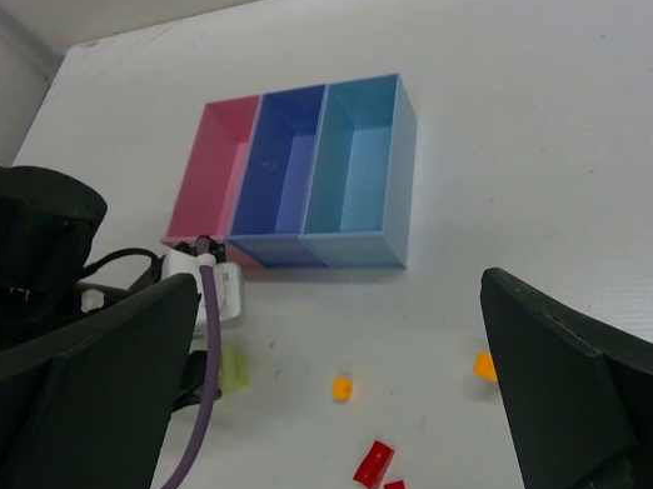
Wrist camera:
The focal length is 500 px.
Operator: Would the medium blue bin at (362, 178) go between two walls 4 cm apart? Write 1 for yes and 0 for no.
Robot: 0
Operator: Give an estimate of the overall length of the medium blue bin at (362, 178).
Robot: 17.9 cm.
Operator: Which has the lower depth value, the red lego at (370, 472) or the medium blue bin at (362, 178)?
Robot: The red lego.
